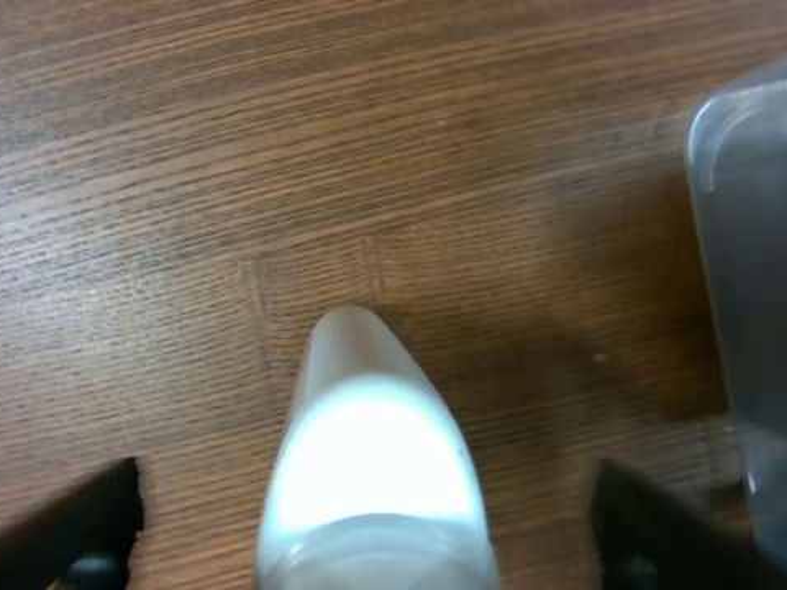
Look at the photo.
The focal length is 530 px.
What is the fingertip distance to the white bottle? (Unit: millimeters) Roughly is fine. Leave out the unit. 19
